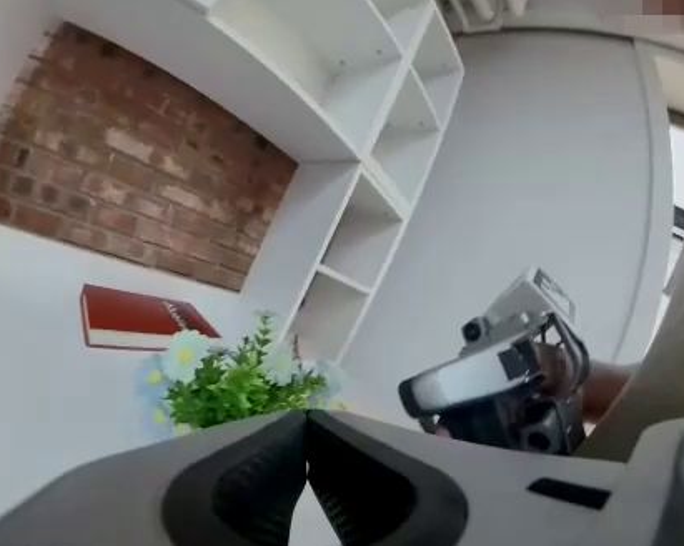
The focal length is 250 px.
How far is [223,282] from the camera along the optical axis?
726 millimetres

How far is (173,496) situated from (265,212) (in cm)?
79.2

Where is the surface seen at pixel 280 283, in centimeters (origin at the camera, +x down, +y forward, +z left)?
(2.6, 59.8, 15.0)

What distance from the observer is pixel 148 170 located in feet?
1.562

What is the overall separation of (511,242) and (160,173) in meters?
1.110

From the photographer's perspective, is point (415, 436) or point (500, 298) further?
point (500, 298)

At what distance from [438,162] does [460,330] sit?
72.3 cm

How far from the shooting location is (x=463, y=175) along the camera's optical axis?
0.993 meters

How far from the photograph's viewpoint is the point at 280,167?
2.454 ft

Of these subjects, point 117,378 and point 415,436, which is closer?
point 415,436

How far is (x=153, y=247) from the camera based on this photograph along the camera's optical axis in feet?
1.768

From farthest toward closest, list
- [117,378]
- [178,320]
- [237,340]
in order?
1. [237,340]
2. [178,320]
3. [117,378]

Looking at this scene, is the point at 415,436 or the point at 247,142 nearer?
the point at 415,436

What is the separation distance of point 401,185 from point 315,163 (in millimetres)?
308

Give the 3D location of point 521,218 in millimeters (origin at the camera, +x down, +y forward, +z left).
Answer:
(-201, 837, -661)

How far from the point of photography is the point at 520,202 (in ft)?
2.796

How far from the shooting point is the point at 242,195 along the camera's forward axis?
0.684 meters

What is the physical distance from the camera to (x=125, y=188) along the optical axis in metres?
0.448

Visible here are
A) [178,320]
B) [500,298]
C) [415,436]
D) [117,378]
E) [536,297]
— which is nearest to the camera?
[415,436]

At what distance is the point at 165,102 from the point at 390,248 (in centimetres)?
72.7

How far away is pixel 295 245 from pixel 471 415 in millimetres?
521

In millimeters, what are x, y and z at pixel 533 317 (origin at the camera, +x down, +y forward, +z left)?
(33, 177, -153)

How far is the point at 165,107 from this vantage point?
454mm
